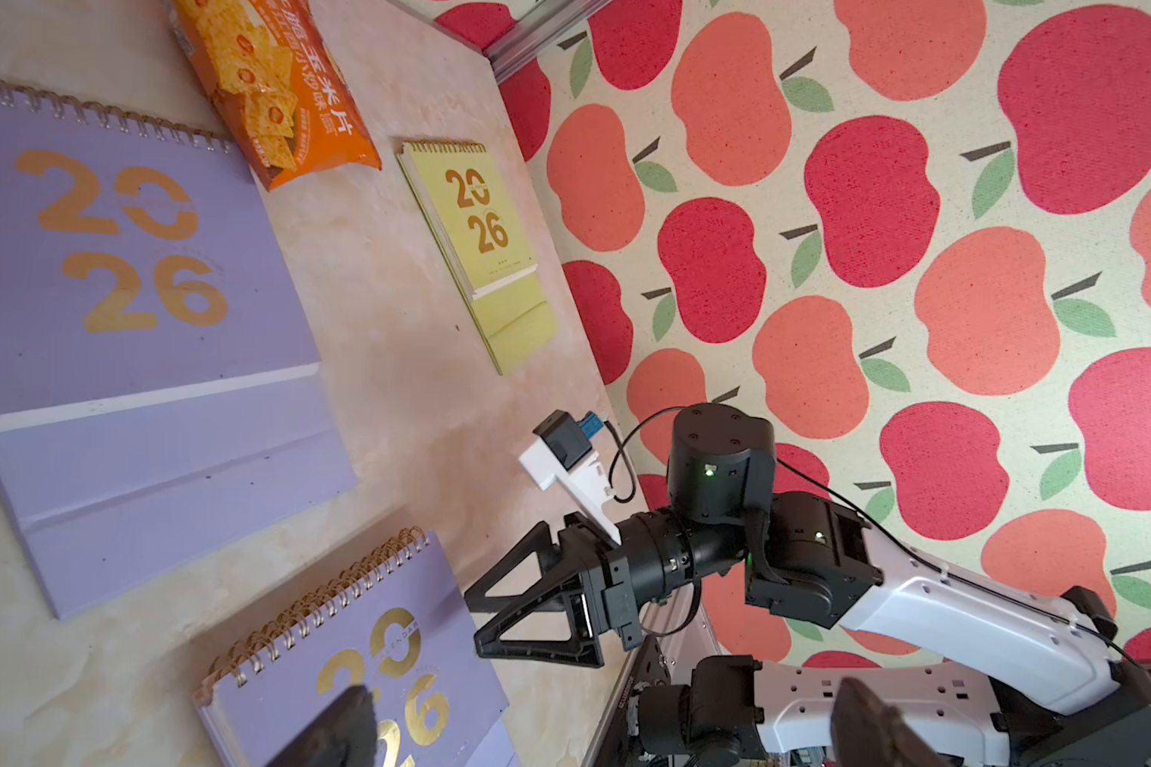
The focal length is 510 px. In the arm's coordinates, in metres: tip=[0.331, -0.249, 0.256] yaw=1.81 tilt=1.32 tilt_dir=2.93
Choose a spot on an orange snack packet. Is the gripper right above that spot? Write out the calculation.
Orange snack packet: at (243, 23)
Where the gripper would land: (70, 747)
Error right in the image ≈ -0.090 m (measured in the arm's xy plane; from this camera angle, the point appears right of the landing spot)
Error up in the image ≈ 0.336 m
Image right, in the arm's axes = (cos(yaw), sin(yaw)) = (cos(1.81), sin(1.81)) = (-0.237, 0.972)
Image up, in the arm's axes = (-sin(yaw), cos(yaw)) = (-0.972, -0.237)
Move = error right × image right + error up × image up = -0.090 × (-0.237, 0.972) + 0.336 × (-0.972, -0.237) = (-0.305, -0.167) m
Target = tip + move = (0.331, -0.249) + (-0.305, -0.167) = (0.026, -0.416) m
Distance to move = √((-0.305)² + (-0.167)²) = 0.348 m
Lined up (within 0.02 m)? 0.348 ≥ 0.02, so no
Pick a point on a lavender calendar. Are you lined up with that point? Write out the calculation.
Lavender calendar: at (77, 229)
Where the gripper would land: (70, 747)
Error right in the image ≈ -0.088 m
Error up in the image ≈ 0.195 m
Image right, in the arm's axes = (cos(yaw), sin(yaw)) = (cos(1.81), sin(1.81)) = (-0.237, 0.972)
Image up, in the arm's axes = (-sin(yaw), cos(yaw)) = (-0.972, -0.237)
Move = error right × image right + error up × image up = -0.088 × (-0.237, 0.972) + 0.195 × (-0.972, -0.237) = (-0.169, -0.132) m
Target = tip + move = (0.331, -0.249) + (-0.169, -0.132) = (0.162, -0.381) m
Distance to move = √((-0.169)² + (-0.132)²) = 0.214 m
Lined up (within 0.02 m)? 0.214 ≥ 0.02, so no
